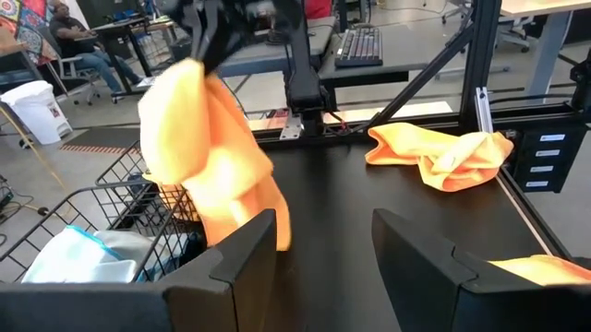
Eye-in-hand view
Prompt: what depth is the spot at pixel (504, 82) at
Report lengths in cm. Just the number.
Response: 288.6

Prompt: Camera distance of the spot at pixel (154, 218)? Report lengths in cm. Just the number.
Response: 60.6

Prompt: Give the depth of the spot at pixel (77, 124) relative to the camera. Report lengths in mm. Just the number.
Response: 3755

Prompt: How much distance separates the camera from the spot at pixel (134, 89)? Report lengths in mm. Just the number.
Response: 4266

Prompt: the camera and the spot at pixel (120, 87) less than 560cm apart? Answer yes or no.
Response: Yes

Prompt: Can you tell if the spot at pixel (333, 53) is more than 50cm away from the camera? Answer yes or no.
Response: Yes

